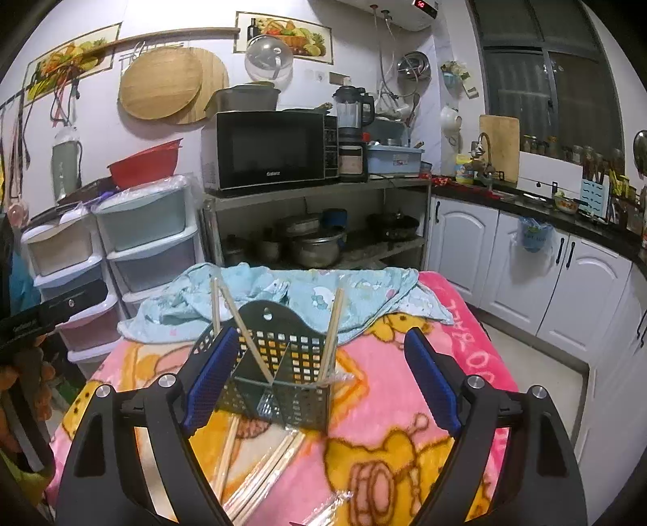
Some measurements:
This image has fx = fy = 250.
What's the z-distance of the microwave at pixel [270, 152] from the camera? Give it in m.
roughly 0.754 m
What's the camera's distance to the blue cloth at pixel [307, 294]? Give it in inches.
roughly 21.4 in
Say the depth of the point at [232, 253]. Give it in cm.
roughly 102.1 cm
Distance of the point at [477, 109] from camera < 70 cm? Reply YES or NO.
NO
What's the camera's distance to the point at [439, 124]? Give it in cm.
roughly 134.3 cm
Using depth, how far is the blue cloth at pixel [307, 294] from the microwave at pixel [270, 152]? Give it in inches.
roughly 20.0 in
